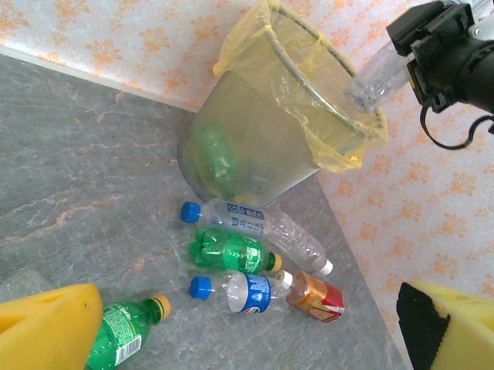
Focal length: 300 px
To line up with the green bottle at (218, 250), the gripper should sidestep left.
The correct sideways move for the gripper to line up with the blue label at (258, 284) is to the right.
